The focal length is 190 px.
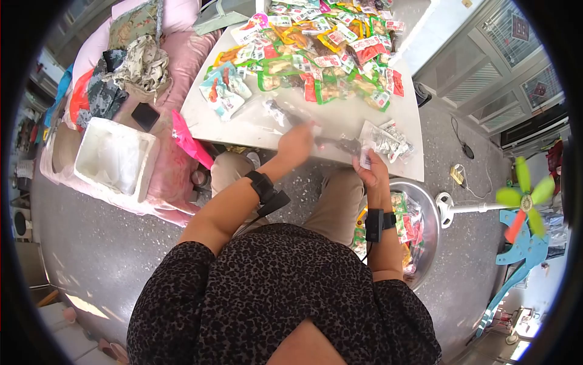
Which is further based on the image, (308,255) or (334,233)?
(334,233)

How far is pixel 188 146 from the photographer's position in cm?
44.6

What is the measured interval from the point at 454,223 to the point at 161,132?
5.958 ft

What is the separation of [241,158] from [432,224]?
111.9 centimetres

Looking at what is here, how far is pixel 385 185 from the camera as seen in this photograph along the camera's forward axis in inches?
15.18

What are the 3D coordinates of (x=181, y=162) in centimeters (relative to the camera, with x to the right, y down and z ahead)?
(-40.8, -7.3, 58.9)

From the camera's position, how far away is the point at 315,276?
0.711 ft

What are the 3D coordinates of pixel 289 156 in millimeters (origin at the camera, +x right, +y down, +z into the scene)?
(-7, -54, 380)

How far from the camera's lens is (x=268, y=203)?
36.6 centimetres

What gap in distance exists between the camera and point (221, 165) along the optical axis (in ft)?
1.519

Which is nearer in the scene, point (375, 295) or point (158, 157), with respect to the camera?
point (375, 295)

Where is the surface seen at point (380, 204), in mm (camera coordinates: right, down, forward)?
(197, 47, 382)

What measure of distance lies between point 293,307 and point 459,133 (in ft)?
6.184

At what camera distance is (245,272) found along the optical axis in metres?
0.196

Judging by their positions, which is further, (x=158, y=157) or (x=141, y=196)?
(x=158, y=157)

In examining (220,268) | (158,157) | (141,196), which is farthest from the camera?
(158,157)

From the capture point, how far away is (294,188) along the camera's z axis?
0.927 m

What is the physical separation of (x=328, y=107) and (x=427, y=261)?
3.523ft

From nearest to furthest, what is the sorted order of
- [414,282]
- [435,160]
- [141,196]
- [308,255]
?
[308,255], [141,196], [414,282], [435,160]

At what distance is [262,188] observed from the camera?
13.86 inches

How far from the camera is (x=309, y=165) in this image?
3.123 ft

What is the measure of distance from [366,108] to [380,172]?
9.41 inches

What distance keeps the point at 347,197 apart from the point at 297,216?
0.457 meters
